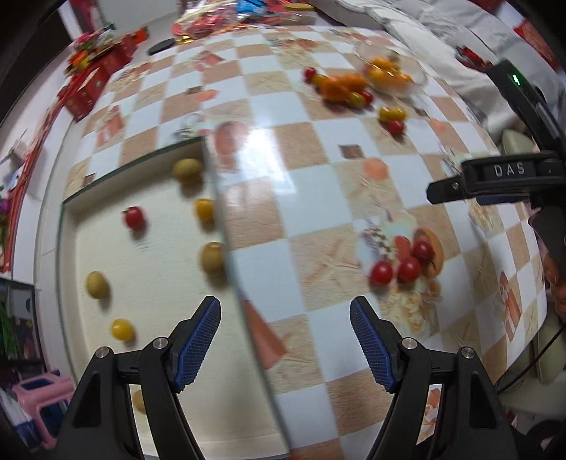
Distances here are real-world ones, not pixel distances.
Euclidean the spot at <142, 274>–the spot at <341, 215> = 0.195 meters.
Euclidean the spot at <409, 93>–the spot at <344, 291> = 0.297 meters.
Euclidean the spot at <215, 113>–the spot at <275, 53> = 0.187 meters.
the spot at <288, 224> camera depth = 0.193 meters.
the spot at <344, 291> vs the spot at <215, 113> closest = The spot at <344, 291>.
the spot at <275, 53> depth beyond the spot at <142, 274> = 0.106 meters.
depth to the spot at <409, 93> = 0.227 meters.
